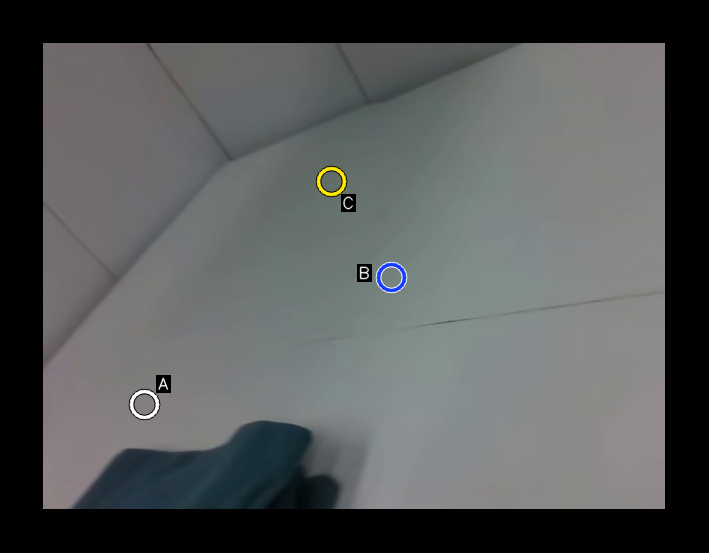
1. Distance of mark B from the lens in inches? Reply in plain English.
Relative to the camera, mark B sits at a depth of 22.2 in.
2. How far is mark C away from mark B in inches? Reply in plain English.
The segment joining mark C and mark B has a length of 12.8 in.
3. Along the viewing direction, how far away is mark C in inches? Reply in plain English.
Mark C appears at a camera distance of 33.5 in.
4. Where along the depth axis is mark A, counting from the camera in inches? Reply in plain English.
Mark A sits 25.3 in from the camera.
